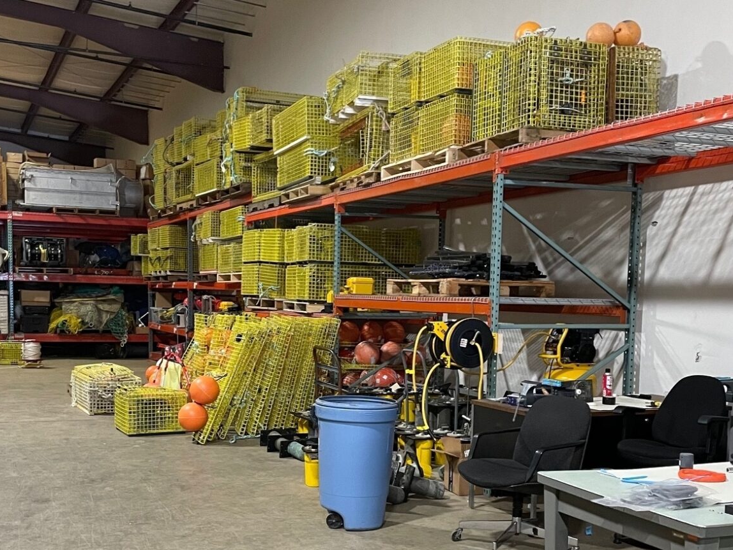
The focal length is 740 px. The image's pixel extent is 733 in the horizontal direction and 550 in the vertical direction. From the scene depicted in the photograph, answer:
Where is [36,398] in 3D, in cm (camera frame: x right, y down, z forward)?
(-504, 189, 1125)

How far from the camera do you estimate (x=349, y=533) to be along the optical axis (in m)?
5.35

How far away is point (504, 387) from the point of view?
8.65 meters

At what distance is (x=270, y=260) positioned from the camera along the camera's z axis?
10.7m

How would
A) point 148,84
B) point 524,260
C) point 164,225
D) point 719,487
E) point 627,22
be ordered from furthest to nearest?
point 148,84 → point 164,225 → point 524,260 → point 627,22 → point 719,487

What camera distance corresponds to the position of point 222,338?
9.45 metres

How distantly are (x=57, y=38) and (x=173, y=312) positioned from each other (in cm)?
740

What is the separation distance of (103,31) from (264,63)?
3.18m

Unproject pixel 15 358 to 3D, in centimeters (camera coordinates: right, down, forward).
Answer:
(-753, 179, 1581)

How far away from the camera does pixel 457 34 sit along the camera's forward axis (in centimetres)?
920

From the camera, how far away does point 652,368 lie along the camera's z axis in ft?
22.0

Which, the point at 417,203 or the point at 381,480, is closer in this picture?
the point at 381,480

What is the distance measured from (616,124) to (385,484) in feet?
9.98

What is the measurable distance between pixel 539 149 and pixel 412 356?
8.94 ft

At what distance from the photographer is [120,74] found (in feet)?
65.7

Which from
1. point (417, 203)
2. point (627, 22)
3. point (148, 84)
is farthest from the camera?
point (148, 84)

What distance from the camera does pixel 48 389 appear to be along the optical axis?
485 inches

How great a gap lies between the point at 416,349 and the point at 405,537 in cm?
227

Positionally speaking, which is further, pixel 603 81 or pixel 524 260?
pixel 524 260

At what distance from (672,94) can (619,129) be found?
6.44ft

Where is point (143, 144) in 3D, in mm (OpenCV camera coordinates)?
(-6840, -4004, 22707)

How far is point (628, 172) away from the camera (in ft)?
22.1

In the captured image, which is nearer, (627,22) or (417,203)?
(627,22)
